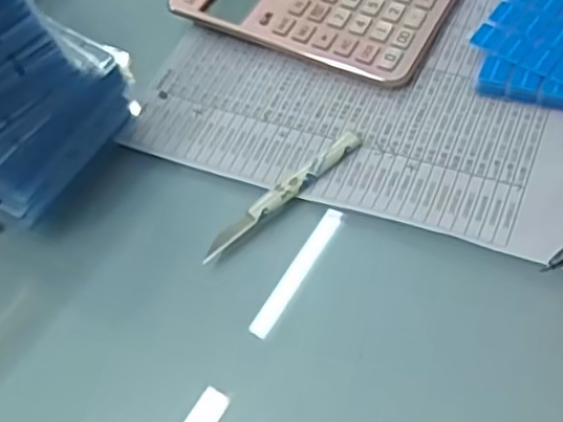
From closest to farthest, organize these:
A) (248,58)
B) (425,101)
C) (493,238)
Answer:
1. (493,238)
2. (425,101)
3. (248,58)

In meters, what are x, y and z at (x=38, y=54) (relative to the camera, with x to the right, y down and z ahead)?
(-0.119, -0.079, 0.375)

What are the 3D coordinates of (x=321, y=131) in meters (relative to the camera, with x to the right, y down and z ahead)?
(0.025, -0.048, 0.428)

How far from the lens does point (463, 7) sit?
0.45m

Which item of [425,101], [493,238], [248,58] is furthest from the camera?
[248,58]

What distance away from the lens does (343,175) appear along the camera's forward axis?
0.41m

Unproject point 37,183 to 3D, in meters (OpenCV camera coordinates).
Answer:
(-0.128, -0.016, 0.410)

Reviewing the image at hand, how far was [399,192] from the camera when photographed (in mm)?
394

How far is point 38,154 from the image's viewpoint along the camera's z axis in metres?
0.40

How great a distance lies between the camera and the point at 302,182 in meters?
0.41

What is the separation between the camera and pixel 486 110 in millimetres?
407

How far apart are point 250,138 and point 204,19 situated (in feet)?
0.32

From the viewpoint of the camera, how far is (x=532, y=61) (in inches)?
16.00

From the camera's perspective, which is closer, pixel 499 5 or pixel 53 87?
pixel 53 87

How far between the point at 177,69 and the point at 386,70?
137mm

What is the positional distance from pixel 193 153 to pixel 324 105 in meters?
0.08

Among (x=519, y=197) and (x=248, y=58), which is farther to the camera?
(x=248, y=58)

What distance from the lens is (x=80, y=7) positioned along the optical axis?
0.79 meters

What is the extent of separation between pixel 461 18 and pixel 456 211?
146 millimetres

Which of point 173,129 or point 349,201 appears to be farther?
point 173,129

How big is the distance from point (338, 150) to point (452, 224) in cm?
8.2

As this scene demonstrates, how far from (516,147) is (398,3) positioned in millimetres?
127

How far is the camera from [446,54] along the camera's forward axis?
0.43 m
